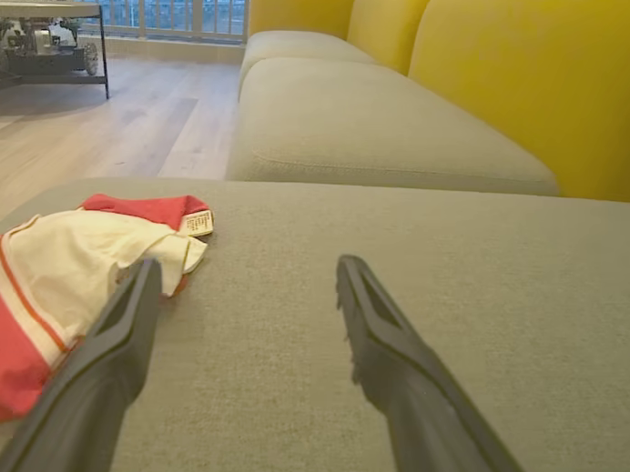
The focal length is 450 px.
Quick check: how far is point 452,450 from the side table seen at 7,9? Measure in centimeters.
229.1

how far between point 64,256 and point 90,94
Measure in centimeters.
244.5

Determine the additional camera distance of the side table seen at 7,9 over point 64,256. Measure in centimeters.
142.0

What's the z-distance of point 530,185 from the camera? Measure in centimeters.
80.4

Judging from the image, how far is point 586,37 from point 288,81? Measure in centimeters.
62.9

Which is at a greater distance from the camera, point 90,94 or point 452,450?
point 90,94

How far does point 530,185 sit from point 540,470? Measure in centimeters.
64.1

